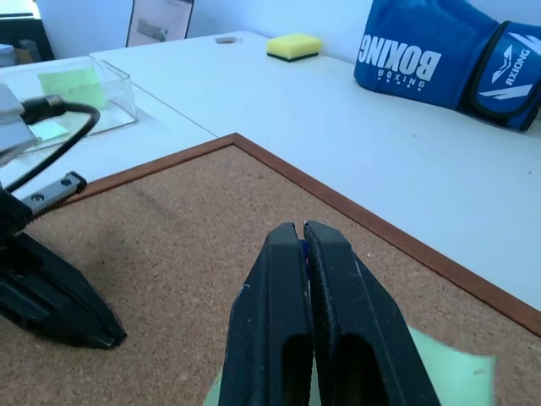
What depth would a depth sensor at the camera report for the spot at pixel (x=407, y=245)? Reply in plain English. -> It's about 24.6 centimetres away.
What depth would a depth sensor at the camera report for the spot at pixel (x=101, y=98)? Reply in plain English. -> It's about 42.2 centimetres away.
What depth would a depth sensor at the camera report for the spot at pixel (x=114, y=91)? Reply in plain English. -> It's about 41.7 centimetres away.
